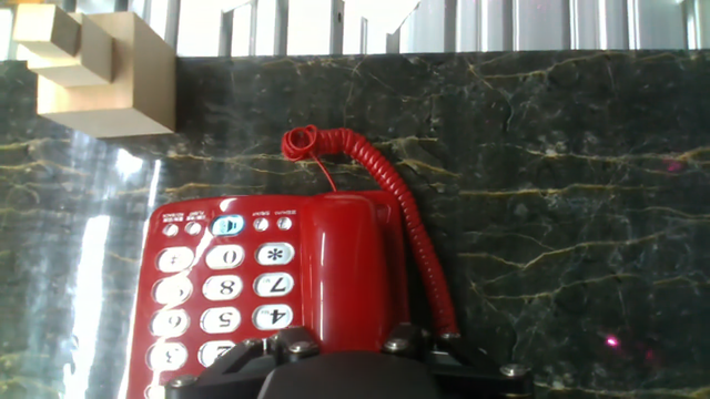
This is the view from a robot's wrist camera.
Question: Now find how far the point at (x=601, y=280) is from the point at (x=462, y=267). Report lengths in cm. Round it. Reply in plain English.
Answer: In the real scene, the point at (x=462, y=267) and the point at (x=601, y=280) are separated by 9 centimeters, point to point.

Question: What's the depth of the point at (x=567, y=262) in this frame? Report lengths in cm. Round it. Reply in plain English.
Answer: The point at (x=567, y=262) sits 32 centimeters from the camera.

Question: Distance of the point at (x=567, y=262) relative to the point at (x=31, y=178)? Report lengths in cm. Round it. Reply in plain English.
Answer: The distance from the point at (x=31, y=178) to the point at (x=567, y=262) is 36 centimeters.

Question: Find the depth of the point at (x=496, y=353). Report lengths in cm. Round it. Reply in plain English.
Answer: The z-distance from the camera to the point at (x=496, y=353) is 32 centimeters.

Question: How far is the point at (x=601, y=280) from where the picture was taken? Report lengths in cm. Round it. Reply in plain English.
Answer: The estimated depth of the point at (x=601, y=280) from the camera is 32 centimeters.

